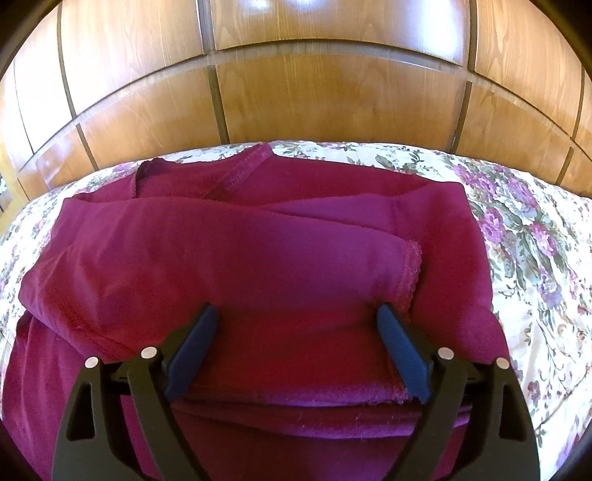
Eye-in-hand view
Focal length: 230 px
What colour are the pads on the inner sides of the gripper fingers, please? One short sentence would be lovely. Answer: The pads are dark blue.
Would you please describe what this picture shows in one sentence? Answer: Two black gripper fingers with blue pads reach towards a folded magenta cloth item lying on a floral-patterned fabric, with shiny wooden panels behind it.
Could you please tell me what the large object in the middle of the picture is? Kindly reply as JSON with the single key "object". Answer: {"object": "folded fabric item"}
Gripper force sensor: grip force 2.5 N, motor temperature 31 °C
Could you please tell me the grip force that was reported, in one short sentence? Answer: The grip force is 2.5 N.
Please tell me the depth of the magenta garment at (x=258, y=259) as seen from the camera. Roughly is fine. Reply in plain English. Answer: About 0.11 meters.
